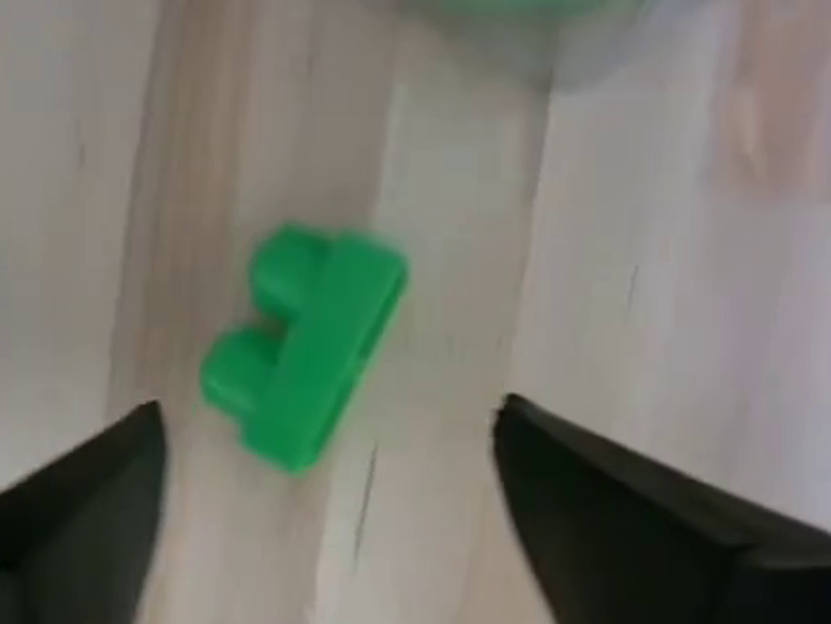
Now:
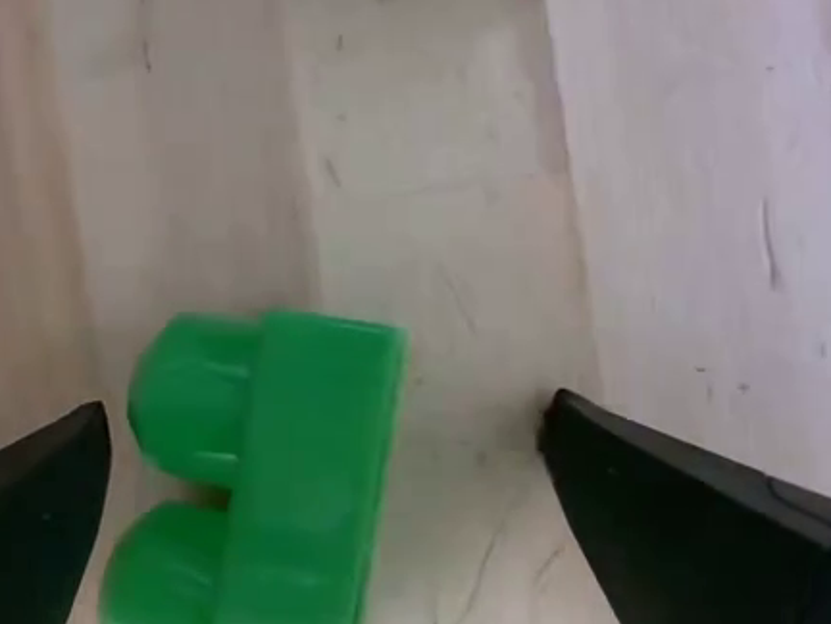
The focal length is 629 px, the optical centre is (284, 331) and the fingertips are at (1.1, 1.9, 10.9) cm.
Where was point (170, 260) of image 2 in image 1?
[288, 189]
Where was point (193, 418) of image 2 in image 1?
[287, 274]
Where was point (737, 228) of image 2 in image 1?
[620, 273]
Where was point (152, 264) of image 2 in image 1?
[277, 187]
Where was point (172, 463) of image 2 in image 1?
[266, 298]
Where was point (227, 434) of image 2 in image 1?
[299, 289]
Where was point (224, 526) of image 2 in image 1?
[284, 342]
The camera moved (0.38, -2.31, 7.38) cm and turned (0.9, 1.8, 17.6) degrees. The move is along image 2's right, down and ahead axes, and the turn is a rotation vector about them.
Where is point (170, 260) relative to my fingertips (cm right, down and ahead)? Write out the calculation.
In image 1: (288, 189)
Lens distortion: small
Without the rotation = (288, 189) rotated by (-0.9, -1.8, -17.6) degrees = (227, 207)
Shift in x = 227 - 170 = 57 px
Pixels from centre = 227 - 284 = -57 px
Depth = (focal length * move right - pixels from centre * move ahead) / shift = (629 * 0.38 - (-57) * 7.38) / 57 = (239.02 - (-420.66)) / 57 = 659.68 / 57 = 11.6 cm
Right of the camera = (x - centre x) * depth / focal length = (170 - 284) * 11.6 / 629 = -2.1 cm
Down from the camera = (y - centre y) * depth / focal length = (260 - 331) * 11.6 / 629 = -1.3 cm
From the fingertips = (right, down, depth) - fingertips = (-2.1, -1.3, 11.6) - (1.1, 1.9, 10.9) = (-3.2, -3.2, 0.7) cm
Is that point where the fingertips would close? no
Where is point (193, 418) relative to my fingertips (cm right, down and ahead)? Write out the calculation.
In image 1: (287, 274)
Lens distortion: small
Without the rotation = (287, 274) rotated by (-0.9, -1.8, -17.6) degrees = (252, 289)
Shift in y = 289 - 418 = -129 px
Pixels from centre = 289 - 331 = -42 px
Depth = (focal length * move down - pixels from centre * move ahead) / shift = (629 * (-2.31) - (-42) * 7.38) / (-129) = (-1452.99 - (-309.96)) / (-129) = -1143.03 / (-129) = 8.9 cm
Right of the camera = (x - centre x) * depth / focal length = (193 - 284) * 8.9 / 629 = -1.3 cm
Down from the camera = (y - centre y) * depth / focal length = (418 - 331) * 8.9 / 629 = 1.2 cm
From the fingertips = (right, down, depth) - fingertips = (-1.3, 1.2, 8.9) - (1.1, 1.9, 10.9) = (-2.4, -0.7, -2.0) cm
Is that point where the fingertips would close? maybe
